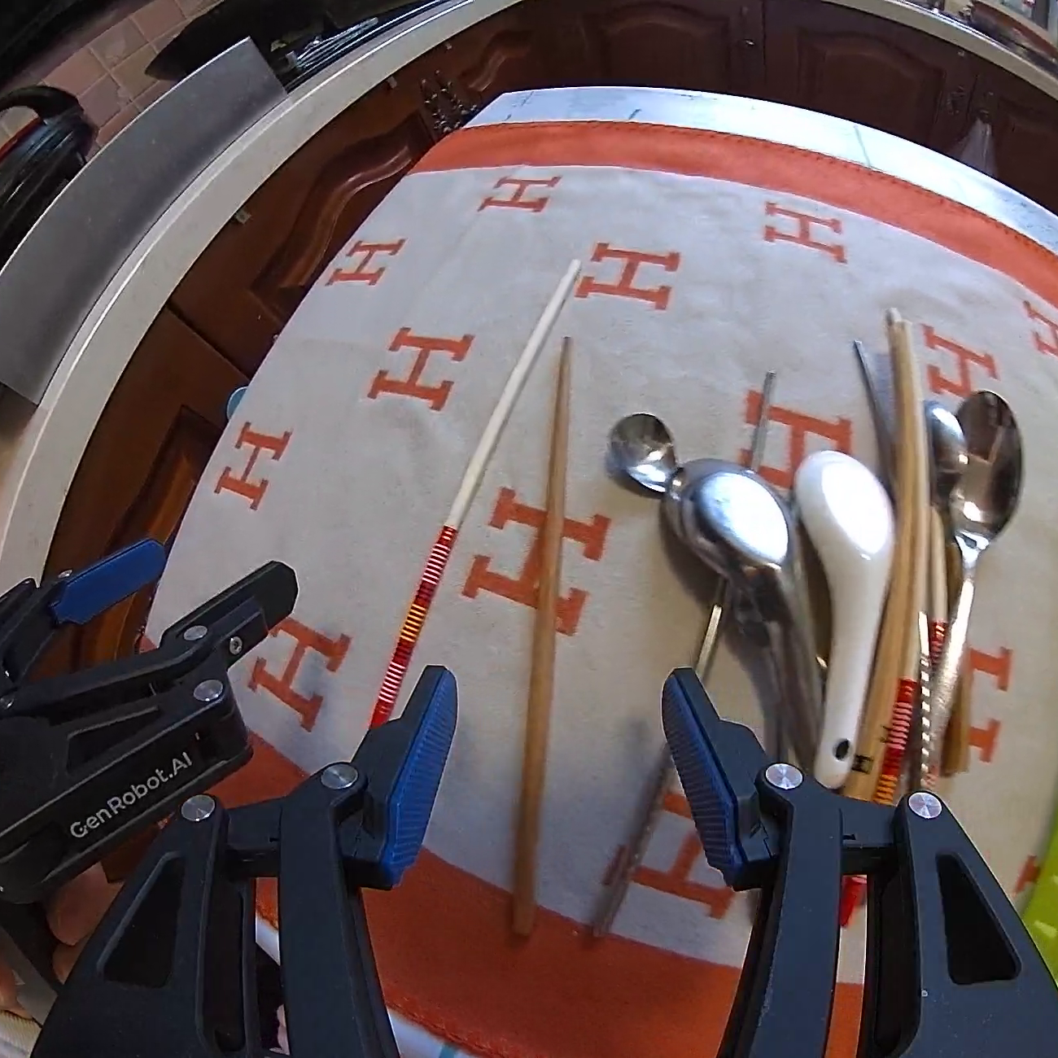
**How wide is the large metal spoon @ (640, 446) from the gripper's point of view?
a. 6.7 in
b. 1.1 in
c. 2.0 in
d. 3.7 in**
b. 1.1 in

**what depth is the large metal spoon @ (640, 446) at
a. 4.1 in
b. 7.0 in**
b. 7.0 in

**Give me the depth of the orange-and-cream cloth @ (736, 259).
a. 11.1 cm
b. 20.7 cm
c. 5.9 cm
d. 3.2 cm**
b. 20.7 cm

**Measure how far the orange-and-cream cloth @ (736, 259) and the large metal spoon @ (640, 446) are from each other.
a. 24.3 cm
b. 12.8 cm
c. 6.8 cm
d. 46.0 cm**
b. 12.8 cm

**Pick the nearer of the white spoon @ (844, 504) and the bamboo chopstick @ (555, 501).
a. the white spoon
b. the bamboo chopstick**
a. the white spoon

